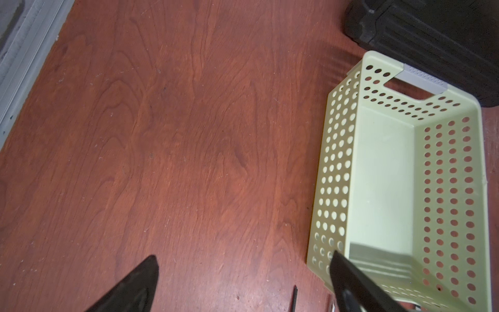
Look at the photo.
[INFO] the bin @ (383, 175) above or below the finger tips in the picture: above
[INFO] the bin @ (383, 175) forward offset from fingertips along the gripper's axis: 19.4 cm
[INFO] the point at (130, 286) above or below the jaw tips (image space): below
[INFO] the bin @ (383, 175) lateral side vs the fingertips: right
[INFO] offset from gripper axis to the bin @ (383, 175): 23.7 cm right, then 7.4 cm down
